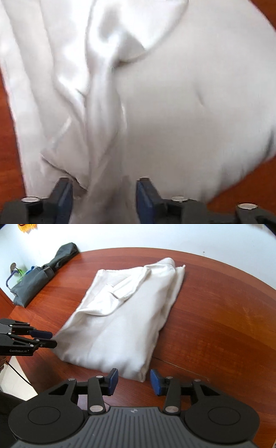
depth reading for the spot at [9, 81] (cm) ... 21.7
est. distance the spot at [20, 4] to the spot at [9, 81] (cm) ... 8.8
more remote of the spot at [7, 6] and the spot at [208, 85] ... spot at [7, 6]
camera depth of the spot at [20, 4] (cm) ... 26.1
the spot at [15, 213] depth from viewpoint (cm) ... 8.8
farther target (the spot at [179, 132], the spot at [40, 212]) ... spot at [179, 132]
